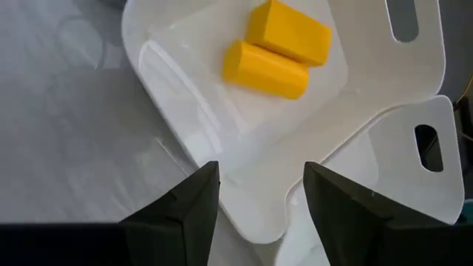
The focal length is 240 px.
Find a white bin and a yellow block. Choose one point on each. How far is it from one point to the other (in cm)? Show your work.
White bin: pixel (248, 129), depth ≈ 20.7 cm
Yellow block: pixel (283, 32), depth ≈ 17.7 cm
Gap across the image ≈ 7.6 cm
Depth gap = 20.7 − 17.7 = 3.0 cm
Total distance = √(gap across the image² + depth gap²) = √(7.6² + 3.0²) = 8.2 cm
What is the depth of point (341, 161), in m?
0.26
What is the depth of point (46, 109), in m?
0.15
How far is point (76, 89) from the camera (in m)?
0.15
